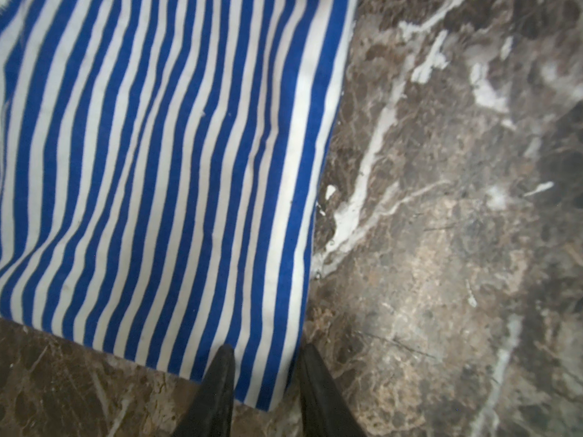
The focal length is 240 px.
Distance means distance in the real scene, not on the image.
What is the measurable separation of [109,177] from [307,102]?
0.287ft

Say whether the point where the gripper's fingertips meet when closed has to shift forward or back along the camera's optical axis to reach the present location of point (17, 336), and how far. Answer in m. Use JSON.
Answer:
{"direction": "forward", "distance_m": 0.018}

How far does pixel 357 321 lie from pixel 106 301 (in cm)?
10.7

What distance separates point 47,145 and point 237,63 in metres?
0.090

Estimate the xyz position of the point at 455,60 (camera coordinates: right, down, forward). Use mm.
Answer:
(61, -56, 99)

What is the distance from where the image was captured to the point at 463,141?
99mm

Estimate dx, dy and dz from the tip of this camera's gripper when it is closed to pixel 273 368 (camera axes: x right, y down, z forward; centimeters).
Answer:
(0.2, 0.7, 0.4)

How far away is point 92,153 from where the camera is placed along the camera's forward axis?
9.8 cm

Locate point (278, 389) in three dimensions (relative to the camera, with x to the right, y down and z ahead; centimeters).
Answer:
(-0.6, 6.6, 10.1)

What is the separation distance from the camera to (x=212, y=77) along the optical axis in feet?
0.312

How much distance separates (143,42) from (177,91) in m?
0.026

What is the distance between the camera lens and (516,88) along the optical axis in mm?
98

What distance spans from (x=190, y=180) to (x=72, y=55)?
0.241 ft

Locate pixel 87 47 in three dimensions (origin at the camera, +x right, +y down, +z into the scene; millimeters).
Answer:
(-87, -69, 96)

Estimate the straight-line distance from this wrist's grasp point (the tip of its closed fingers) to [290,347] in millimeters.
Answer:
10

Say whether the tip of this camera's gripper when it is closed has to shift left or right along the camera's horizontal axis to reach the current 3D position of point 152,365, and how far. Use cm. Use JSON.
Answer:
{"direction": "left", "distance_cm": 5.2}

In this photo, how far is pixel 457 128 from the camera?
9.9 cm

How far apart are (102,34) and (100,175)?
0.056 m

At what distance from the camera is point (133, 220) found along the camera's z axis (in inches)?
3.86

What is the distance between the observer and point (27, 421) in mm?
113

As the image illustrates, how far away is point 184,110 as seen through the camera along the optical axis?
0.313 feet

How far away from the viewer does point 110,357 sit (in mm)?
109
